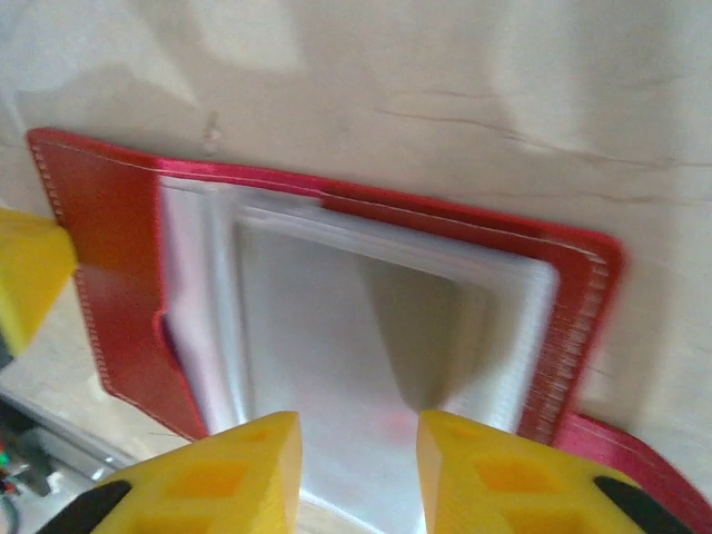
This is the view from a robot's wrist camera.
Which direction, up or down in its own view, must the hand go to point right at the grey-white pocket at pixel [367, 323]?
up
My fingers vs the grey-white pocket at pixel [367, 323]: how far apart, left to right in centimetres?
right by 0.2 centimetres
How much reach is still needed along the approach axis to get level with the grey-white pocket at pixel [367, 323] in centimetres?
approximately 1.0 centimetres
